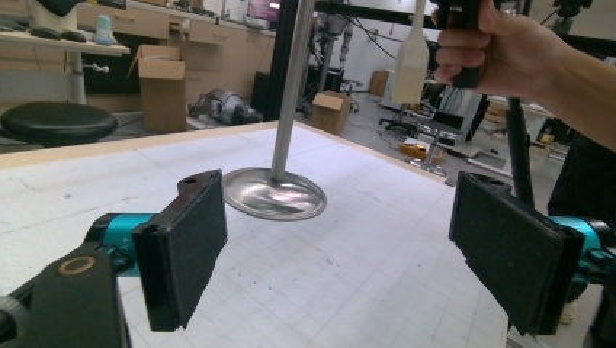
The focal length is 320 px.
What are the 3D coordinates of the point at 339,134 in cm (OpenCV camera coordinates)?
(30.8, -39.5, 313.8)

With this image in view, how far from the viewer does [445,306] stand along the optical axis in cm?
29.3

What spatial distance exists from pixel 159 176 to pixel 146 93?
76.88 inches

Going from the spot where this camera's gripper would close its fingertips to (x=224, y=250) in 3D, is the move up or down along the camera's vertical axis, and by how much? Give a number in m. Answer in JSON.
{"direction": "down", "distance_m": 0.066}

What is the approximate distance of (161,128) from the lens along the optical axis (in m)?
2.235

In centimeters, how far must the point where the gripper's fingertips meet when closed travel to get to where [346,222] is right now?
29.2

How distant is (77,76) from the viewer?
165.5cm

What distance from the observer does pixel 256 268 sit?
0.951 ft

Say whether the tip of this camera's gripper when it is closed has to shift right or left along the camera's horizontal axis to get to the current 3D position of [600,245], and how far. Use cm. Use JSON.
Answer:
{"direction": "right", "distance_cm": 5.6}

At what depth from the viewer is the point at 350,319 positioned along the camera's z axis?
0.258 m

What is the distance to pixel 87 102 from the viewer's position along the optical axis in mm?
2192

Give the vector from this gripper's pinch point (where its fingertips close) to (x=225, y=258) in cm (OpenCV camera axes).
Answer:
(-8.6, 7.2, 18.0)

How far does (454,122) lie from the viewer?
3.170 m

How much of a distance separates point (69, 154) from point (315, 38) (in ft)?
11.470

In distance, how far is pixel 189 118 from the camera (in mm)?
2569

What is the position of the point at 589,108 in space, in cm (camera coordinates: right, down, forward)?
(26.8, -6.3, 29.8)

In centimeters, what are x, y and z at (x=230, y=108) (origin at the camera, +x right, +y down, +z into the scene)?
(-63.3, -53.6, 256.1)

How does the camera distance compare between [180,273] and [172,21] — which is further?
[172,21]

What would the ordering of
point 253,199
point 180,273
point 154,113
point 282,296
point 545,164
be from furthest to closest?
point 545,164 > point 154,113 > point 253,199 > point 282,296 > point 180,273

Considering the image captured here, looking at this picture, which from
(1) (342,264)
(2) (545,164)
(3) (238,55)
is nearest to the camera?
(1) (342,264)

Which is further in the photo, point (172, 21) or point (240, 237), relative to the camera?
point (172, 21)

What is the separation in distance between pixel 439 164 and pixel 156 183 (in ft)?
9.607

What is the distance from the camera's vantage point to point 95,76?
2154 millimetres

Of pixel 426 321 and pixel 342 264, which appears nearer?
pixel 426 321

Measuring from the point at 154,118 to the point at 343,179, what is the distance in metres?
2.035

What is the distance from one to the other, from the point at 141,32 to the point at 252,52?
3.583 feet

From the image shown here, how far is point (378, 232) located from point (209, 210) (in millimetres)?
329
